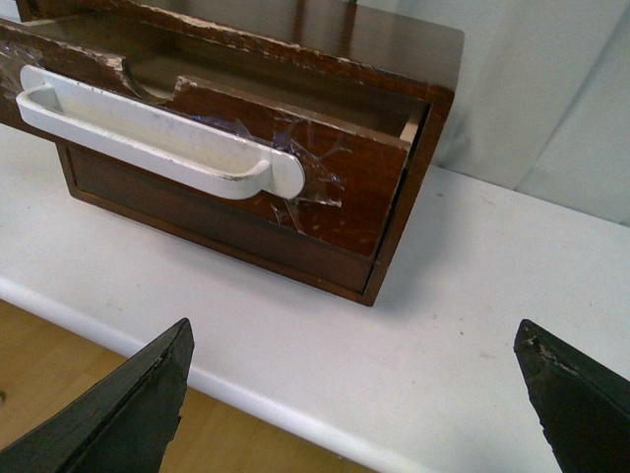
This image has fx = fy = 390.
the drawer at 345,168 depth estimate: 0.220 m.
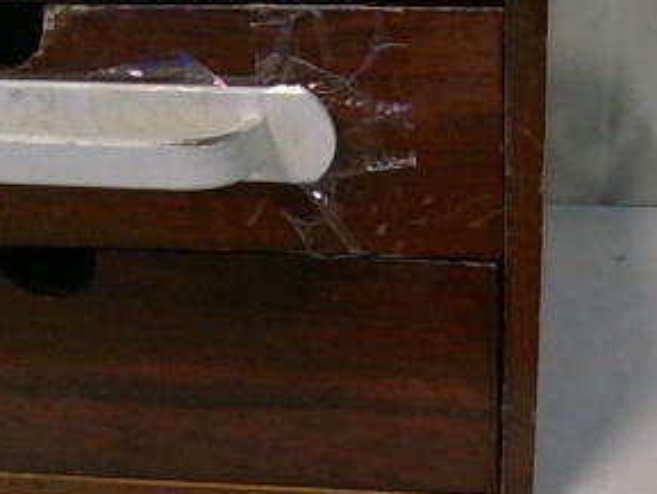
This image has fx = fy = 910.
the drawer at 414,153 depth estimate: 0.290 m.
